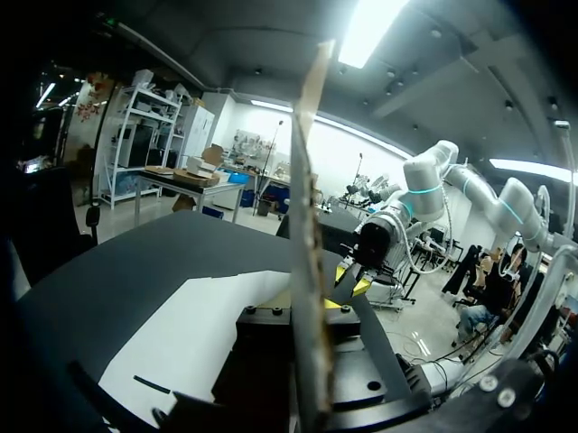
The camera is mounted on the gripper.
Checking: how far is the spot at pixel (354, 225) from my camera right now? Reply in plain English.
Estimated at 1.49 m.
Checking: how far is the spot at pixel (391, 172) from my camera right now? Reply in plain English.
Estimated at 4.79 m.
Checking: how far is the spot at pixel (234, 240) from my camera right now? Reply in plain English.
Estimated at 0.58 m.
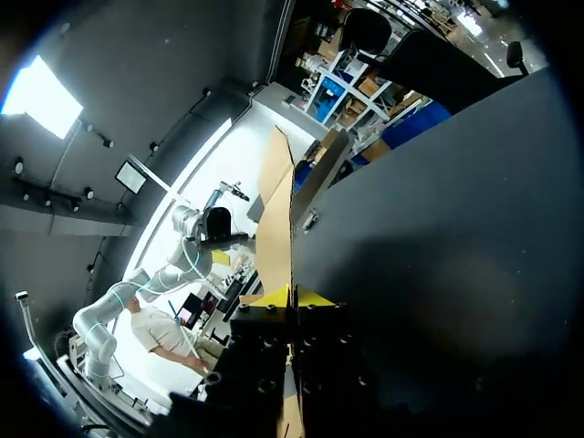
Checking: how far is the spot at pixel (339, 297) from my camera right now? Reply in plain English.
Estimated at 0.28 m.
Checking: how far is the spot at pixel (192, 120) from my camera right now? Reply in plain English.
Estimated at 3.06 m.
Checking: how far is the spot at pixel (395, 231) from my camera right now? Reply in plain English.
Estimated at 0.26 m.
